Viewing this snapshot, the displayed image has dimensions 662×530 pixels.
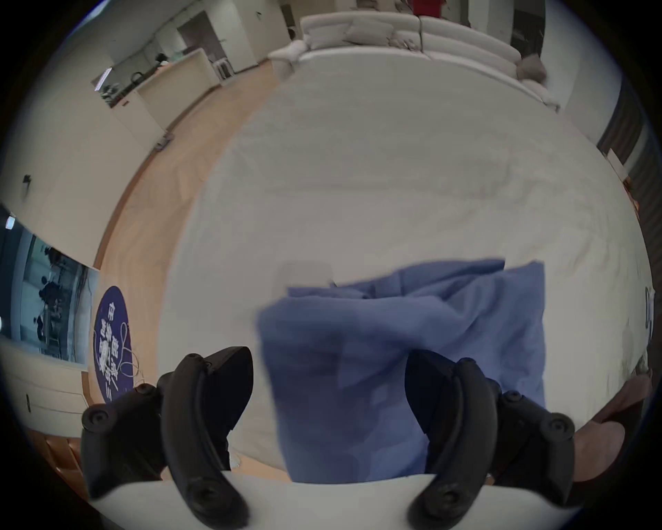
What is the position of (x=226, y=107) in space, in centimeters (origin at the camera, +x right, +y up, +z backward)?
(-118.9, 178.3, -151.1)

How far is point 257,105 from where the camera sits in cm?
133.4

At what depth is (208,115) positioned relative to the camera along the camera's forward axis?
5.093ft

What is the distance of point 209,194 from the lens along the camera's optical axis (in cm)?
25.9

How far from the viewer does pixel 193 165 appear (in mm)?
1109

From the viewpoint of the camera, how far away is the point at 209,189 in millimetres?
264

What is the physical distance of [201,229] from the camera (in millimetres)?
232

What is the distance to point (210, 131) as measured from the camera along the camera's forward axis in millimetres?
1301

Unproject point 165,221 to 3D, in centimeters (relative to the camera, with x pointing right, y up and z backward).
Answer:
(-106.4, 28.5, -93.8)

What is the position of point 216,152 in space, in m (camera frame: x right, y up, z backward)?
(-0.842, 0.828, -1.109)

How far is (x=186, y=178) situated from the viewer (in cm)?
106.4

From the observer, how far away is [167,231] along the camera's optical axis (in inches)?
35.45
